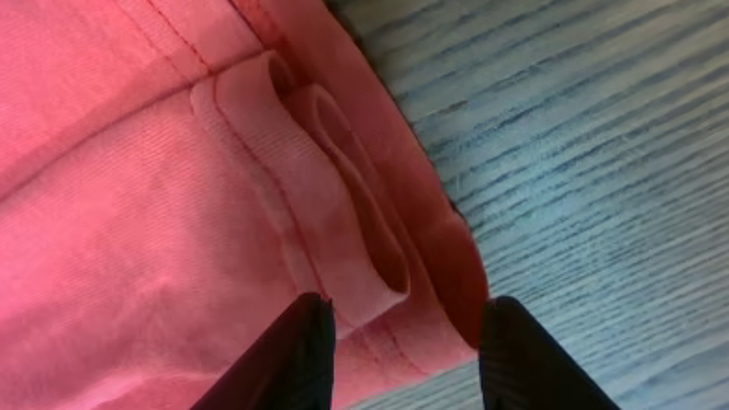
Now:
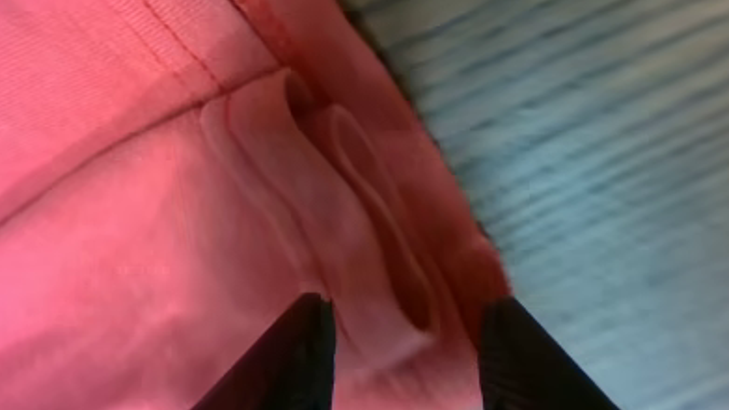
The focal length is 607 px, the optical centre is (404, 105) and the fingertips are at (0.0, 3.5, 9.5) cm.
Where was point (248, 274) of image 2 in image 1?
[234, 243]
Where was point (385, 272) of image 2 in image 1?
[362, 239]
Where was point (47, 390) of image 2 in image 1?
[42, 359]
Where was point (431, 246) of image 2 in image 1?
[406, 220]
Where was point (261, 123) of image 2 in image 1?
[248, 101]
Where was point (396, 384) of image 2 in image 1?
[372, 346]
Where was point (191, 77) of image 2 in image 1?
[181, 60]
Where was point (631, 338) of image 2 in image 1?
[596, 312]
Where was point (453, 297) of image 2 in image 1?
[427, 267]
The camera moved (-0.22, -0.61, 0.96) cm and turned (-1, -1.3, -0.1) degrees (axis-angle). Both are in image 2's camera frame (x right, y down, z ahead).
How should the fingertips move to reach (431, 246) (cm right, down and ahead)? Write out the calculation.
In image 1: (406, 220)
Lens distortion: small
Corrected for the turn = (406, 220) rotated by (1, 1.3, 0.1) degrees = (420, 209)
Disparity in y = 209 - 246 = -37 px
Pixels from centre = 209 - 105 = 104 px
Depth = (focal length * move down - pixels from centre * move ahead) / disparity = (607 * (-0.61) - 104 * 0.96) / (-37) = (-370.27 - 99.84) / (-37) = -470.11 / (-37) = 12.7 cm
Right of the camera = (x - centre x) * depth / focal length = (431 - 404) * 12.7 / 607 = 0.6 cm
Down from the camera = (y - centre y) * depth / focal length = (246 - 105) * 12.7 / 607 = 3.0 cm
Offset = (right, down, depth) - fingertips = (0.6, 3.0, 12.7) - (0.0, 3.5, 9.5) = (0.6, -0.5, 3.2) cm
Would closing now pinch that exact spot? no
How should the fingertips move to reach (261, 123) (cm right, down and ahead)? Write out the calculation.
In image 1: (248, 101)
Lens distortion: small
Corrected for the turn = (248, 101) rotated by (1, 1.3, 0.1) degrees = (263, 90)
Disparity in y = 90 - 123 = -33 px
Pixels from centre = 90 - 105 = -15 px
Depth = (focal length * move down - pixels from centre * move ahead) / disparity = (607 * (-0.61) - (-15) * 0.96) / (-33) = (-370.27 - (-14.4)) / (-33) = -355.87 / (-33) = 10.8 cm
Right of the camera = (x - centre x) * depth / focal length = (261 - 404) * 10.8 / 607 = -2.5 cm
Down from the camera = (y - centre y) * depth / focal length = (123 - 105) * 10.8 / 607 = 0.3 cm
Offset = (right, down, depth) - fingertips = (-2.5, 0.3, 10.8) - (0.0, 3.5, 9.5) = (-2.5, -3.2, 1.3) cm
Would closing now pinch that exact spot? no
